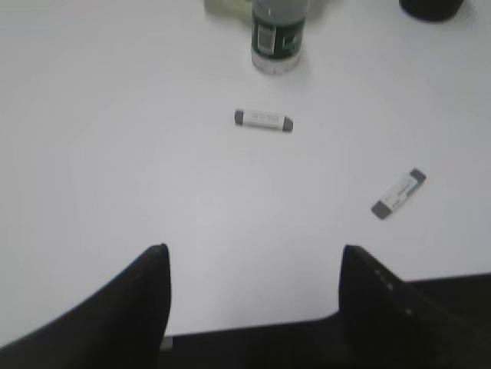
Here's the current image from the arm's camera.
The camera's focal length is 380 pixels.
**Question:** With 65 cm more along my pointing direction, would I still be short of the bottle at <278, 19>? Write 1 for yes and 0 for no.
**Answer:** 0

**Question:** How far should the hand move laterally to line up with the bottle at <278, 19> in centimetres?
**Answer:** right by 2.9

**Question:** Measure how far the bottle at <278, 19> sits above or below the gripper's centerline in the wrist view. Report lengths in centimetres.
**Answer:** up by 8.0

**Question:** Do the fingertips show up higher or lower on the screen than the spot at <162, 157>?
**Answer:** lower

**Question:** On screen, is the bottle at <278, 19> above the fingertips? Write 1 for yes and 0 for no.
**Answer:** 1

